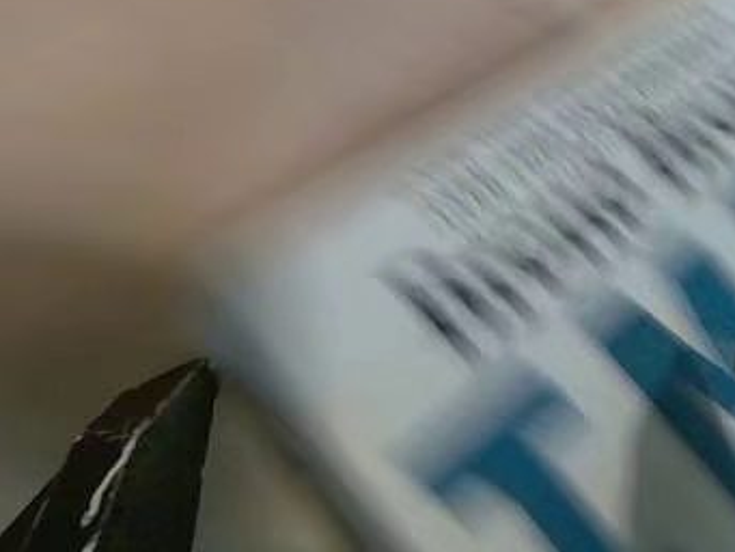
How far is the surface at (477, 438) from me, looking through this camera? 0.107 m
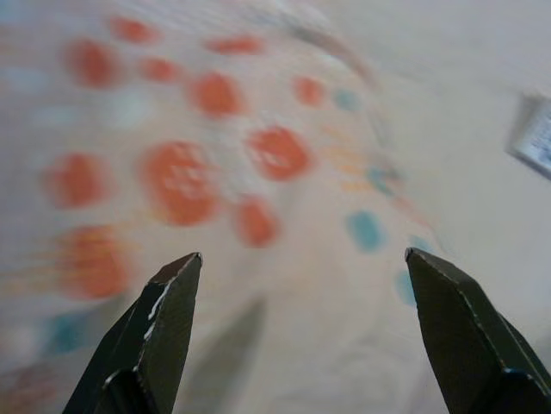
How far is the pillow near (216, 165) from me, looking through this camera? 0.192 m
